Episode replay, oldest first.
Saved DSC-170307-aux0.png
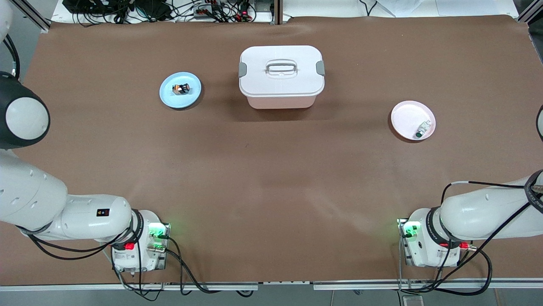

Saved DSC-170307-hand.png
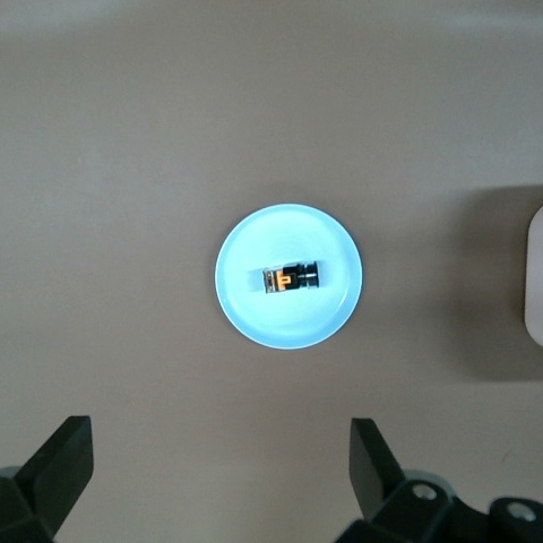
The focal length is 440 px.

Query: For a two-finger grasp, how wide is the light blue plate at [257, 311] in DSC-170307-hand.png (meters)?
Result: Around 0.186 m, I'd say.
